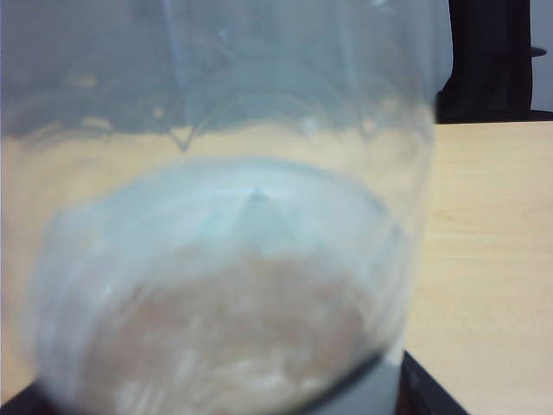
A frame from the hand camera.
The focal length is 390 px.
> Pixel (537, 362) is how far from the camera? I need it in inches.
7.4 inches.
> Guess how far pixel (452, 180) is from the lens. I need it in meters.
0.346 meters.
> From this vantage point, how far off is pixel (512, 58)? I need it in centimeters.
88.2 centimeters.
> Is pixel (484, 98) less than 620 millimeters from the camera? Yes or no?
No.
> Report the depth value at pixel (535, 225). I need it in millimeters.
284 millimeters.
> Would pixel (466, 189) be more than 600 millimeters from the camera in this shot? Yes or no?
No.
